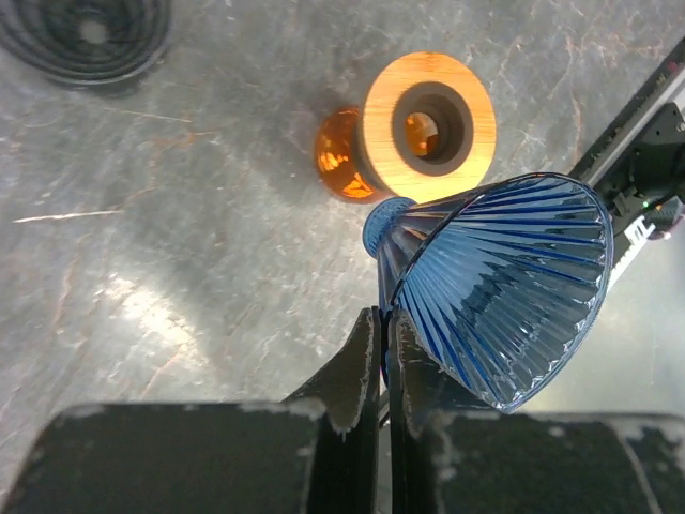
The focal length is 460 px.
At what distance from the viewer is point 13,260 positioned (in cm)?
36.3

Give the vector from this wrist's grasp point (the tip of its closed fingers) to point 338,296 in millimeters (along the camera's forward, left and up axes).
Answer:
(298, 17, -19)

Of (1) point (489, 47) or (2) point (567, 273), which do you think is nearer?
(2) point (567, 273)

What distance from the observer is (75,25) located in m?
0.35

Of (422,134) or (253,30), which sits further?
(253,30)

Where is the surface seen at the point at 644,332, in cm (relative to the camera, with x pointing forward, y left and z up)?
(59.0, -41.4, -10.4)

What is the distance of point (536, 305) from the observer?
0.17 m

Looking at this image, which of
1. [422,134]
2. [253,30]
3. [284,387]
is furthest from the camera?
[284,387]

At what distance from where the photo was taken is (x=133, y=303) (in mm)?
391

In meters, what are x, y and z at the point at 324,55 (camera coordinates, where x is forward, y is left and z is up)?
(0.416, 0.015, 0.180)

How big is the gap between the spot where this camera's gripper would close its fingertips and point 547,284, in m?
0.07

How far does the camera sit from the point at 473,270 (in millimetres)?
184

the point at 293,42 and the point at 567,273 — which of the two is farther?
the point at 293,42

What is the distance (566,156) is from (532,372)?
429 mm

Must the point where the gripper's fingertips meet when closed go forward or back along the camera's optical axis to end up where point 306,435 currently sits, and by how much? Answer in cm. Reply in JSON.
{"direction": "back", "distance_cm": 11.5}

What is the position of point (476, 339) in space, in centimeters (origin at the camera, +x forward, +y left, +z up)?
(17.4, -5.2, -3.2)

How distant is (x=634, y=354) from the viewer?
1.925 feet

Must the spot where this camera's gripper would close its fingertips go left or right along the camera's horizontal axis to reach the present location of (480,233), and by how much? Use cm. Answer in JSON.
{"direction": "right", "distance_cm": 4.0}

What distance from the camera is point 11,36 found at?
346 millimetres

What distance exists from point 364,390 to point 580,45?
56.9 cm

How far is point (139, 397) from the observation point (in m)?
0.40

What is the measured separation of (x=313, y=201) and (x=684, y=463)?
0.41 metres

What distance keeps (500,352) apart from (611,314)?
490 mm

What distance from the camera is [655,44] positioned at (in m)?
0.54

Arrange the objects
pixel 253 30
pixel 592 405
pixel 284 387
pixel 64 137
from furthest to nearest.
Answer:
1. pixel 592 405
2. pixel 284 387
3. pixel 253 30
4. pixel 64 137

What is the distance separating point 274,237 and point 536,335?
0.29 meters
